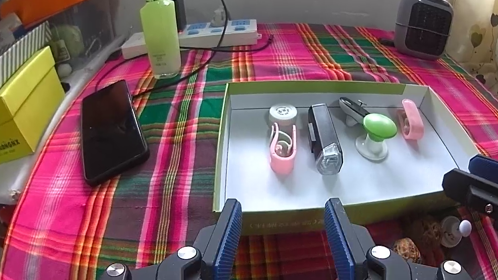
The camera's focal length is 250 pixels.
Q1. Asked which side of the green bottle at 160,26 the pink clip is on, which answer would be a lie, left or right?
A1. Left.

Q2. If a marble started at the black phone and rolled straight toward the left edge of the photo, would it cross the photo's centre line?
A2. No.

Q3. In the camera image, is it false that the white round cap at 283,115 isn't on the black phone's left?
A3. No.

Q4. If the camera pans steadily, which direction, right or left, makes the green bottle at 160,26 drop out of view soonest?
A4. Right.

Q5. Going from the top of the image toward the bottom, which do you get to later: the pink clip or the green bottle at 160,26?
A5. The pink clip.

